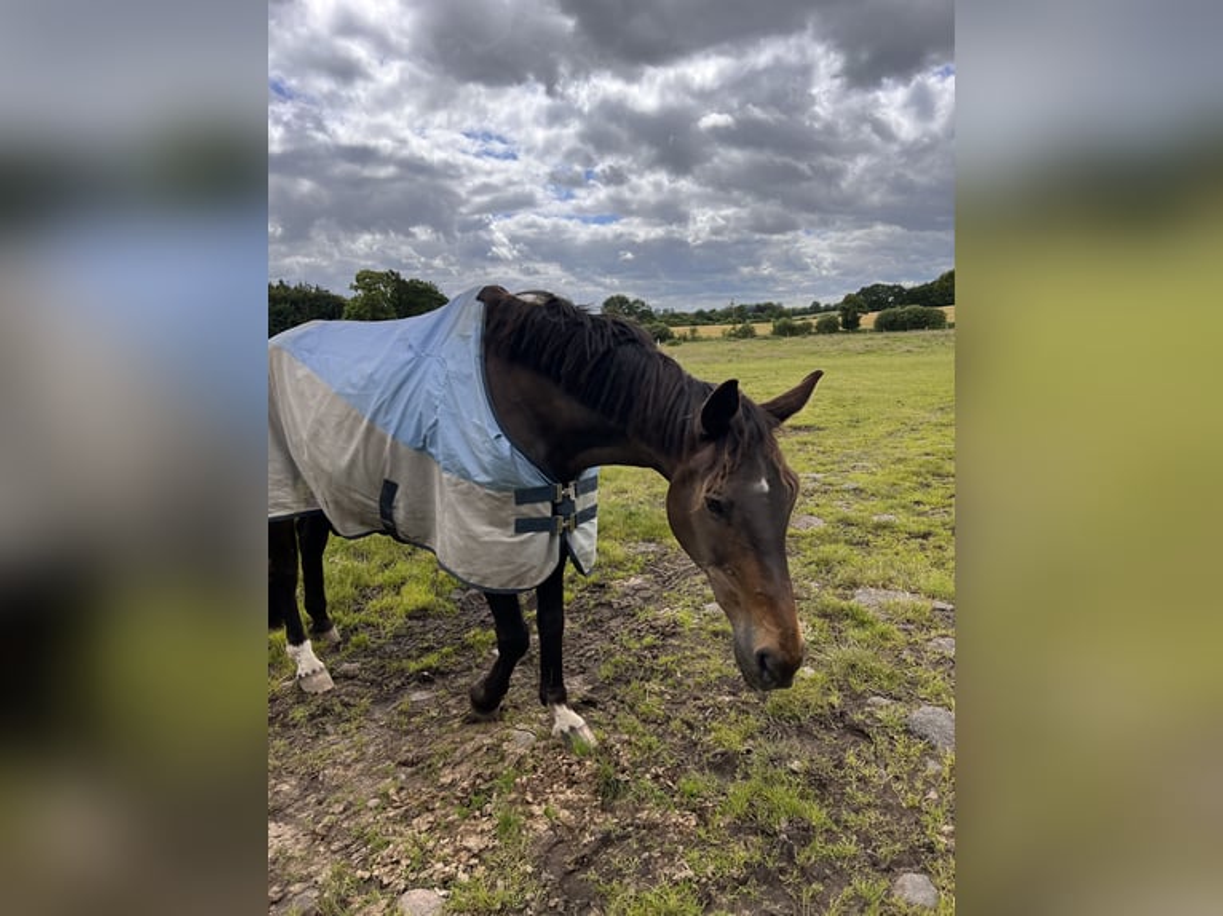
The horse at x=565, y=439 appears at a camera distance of 1.7 meters.
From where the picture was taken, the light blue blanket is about 1.7 meters away.
